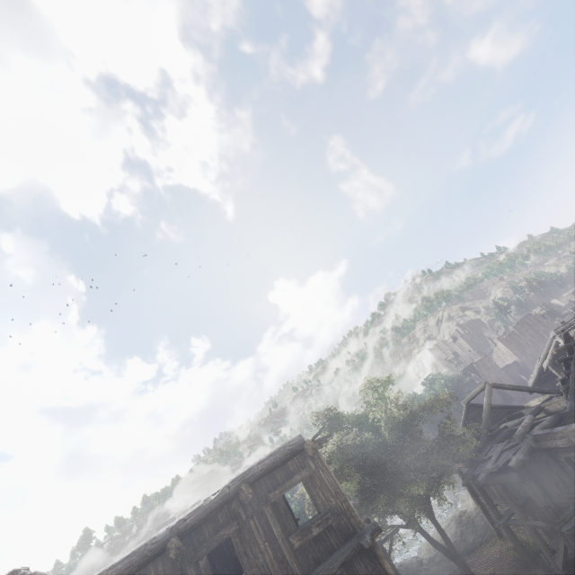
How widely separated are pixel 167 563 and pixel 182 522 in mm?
885

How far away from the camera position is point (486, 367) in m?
64.8

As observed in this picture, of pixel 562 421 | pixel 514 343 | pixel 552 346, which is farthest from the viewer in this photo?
pixel 514 343

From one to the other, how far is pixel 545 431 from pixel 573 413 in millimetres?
2363

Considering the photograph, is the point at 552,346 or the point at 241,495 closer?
the point at 241,495

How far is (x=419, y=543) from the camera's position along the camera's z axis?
35.2 meters

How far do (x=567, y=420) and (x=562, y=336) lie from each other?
500cm

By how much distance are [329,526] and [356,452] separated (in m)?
11.8

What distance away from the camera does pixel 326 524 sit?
26.2 feet

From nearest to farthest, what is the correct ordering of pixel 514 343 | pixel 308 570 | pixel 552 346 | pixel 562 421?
1. pixel 308 570
2. pixel 562 421
3. pixel 552 346
4. pixel 514 343

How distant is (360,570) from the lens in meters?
7.50

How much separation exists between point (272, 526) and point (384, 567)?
308 centimetres

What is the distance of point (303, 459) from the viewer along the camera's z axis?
893 cm

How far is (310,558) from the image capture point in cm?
764

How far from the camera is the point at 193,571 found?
7477 mm

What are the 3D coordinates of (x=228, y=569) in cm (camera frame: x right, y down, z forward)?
(-217, 1041, 1062)

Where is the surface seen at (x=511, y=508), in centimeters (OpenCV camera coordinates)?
(1375, 1359, 1764)

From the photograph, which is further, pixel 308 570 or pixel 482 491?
pixel 482 491

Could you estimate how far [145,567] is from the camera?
7555 millimetres

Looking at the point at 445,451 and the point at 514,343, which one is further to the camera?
the point at 514,343

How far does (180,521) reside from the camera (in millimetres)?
8070

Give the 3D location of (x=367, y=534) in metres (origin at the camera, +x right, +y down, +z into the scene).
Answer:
(2.16, 6.70, 7.81)

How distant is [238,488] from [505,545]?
23.4 metres
